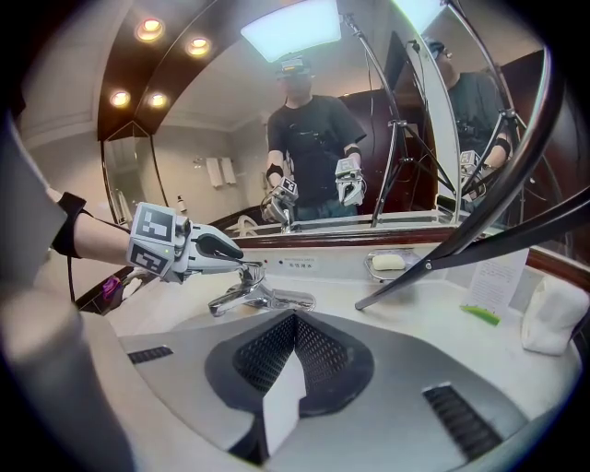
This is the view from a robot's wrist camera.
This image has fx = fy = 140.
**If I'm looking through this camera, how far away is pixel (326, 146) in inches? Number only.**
27.6

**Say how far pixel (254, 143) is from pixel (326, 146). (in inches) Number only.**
56.8

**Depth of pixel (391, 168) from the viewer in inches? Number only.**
14.2

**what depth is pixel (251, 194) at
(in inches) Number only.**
78.6

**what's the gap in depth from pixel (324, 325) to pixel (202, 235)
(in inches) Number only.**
6.2

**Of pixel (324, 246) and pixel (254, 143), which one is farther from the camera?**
pixel (254, 143)

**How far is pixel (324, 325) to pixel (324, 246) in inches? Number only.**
9.3

